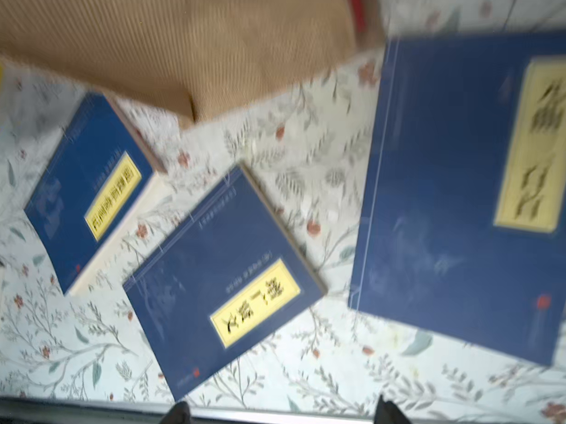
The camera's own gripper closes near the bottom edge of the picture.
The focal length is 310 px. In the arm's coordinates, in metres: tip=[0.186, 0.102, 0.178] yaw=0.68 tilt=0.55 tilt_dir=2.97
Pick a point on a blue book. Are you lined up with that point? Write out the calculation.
Blue book: pixel (225, 281)
Spot straight below the gripper: (367, 303)
Gap right in the image: about -0.130 m
Gap up in the image: about 0.008 m
Image right, in the arm's axes = (cos(yaw), sin(yaw)) = (cos(0.68), sin(0.68)) = (0.778, 0.629)
Image up, in the arm's axes = (-sin(yaw), cos(yaw)) = (-0.629, 0.778)
Move = gap right * image right + gap up * image up = -0.130 * (0.778, 0.629) + 0.008 * (-0.629, 0.778) = (-0.106, -0.076) m
Goal = tip + move = (0.186, 0.102) + (-0.106, -0.076) = (0.080, 0.026) m
Length of the move = sqrt((-0.106)^2 + (-0.076)^2) = 0.130 m
Lined up (within 0.02 m)? 0.130 >= 0.02, so no
